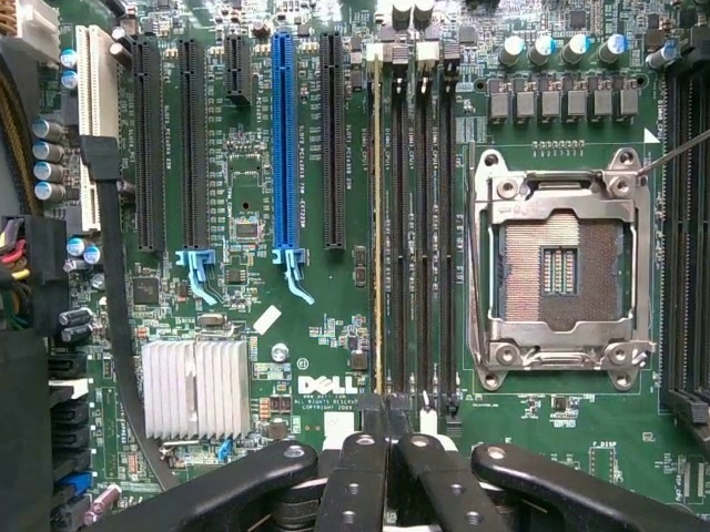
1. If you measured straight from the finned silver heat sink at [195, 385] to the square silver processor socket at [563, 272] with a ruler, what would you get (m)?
0.165 m
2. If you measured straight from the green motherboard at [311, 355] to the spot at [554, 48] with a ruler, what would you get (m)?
0.168 m
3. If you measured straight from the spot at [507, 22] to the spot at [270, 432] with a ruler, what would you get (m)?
0.206 m
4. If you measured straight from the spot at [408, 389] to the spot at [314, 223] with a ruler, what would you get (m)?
0.083 m
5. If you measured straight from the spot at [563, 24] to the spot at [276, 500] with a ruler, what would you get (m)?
0.206 m
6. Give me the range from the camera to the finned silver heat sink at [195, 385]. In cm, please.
I'd say 19.0 cm.
